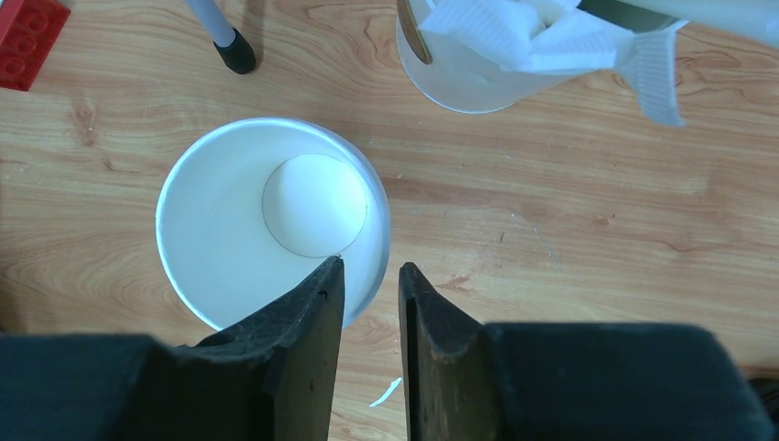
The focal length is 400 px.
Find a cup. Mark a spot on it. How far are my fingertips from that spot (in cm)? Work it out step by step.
Where the fingertips would meet: at (369, 266), depth ≈ 14.9 cm
Cup: at (271, 204), depth ≈ 19.1 cm
Ahead = object depth - fingertip depth = 19.1 - 14.9 = 4.2 cm
Right of the fingertips ≈ -5.0 cm
Down from the fingertips ≈ -2.5 cm
Total distance = sqrt(ahead^2 + right^2 + down^2) = sqrt(4.2^2 + (-5.0)^2 + (-2.5)^2) = 7.0 cm
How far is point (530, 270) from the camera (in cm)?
28.3
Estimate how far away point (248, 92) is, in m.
0.267
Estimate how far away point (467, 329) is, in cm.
8.1
